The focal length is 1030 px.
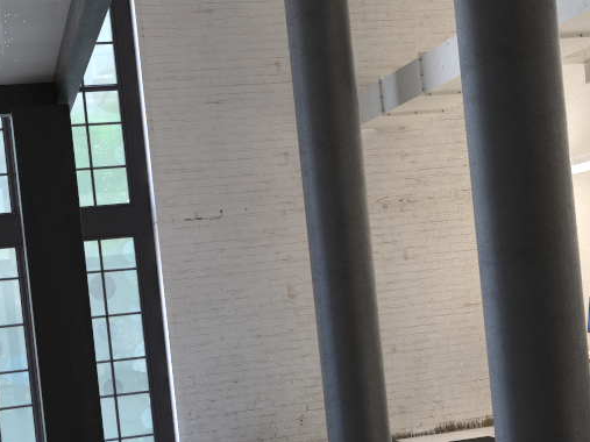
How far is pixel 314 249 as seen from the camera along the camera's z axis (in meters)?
8.51

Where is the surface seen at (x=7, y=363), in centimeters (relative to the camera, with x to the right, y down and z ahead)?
(-263, 130, 924)

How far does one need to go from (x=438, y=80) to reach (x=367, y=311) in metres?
1.90

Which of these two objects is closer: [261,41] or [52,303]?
[52,303]

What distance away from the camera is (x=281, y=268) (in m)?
9.71

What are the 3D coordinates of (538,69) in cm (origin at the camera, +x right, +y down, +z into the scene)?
(125, -77, 549)

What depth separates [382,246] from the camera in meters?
10.0

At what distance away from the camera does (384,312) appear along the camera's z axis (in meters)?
9.96

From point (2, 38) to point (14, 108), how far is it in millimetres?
394

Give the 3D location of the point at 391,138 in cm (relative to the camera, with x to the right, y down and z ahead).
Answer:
(92, -78, 1012)

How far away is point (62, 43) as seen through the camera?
8.27 ft

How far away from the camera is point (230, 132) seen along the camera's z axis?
9.68 m

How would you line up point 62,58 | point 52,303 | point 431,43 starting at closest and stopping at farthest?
1. point 62,58
2. point 52,303
3. point 431,43

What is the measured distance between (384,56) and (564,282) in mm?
5113

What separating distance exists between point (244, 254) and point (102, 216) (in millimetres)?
1363

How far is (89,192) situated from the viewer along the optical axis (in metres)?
9.58

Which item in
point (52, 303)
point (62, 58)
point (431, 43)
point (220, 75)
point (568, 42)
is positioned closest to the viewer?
point (62, 58)

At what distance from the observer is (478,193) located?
221 inches

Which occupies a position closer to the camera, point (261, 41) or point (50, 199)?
point (50, 199)

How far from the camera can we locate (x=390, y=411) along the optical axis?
989 cm

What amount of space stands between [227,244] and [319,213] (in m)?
1.42

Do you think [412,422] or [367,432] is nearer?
[367,432]

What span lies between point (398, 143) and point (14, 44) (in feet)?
25.6
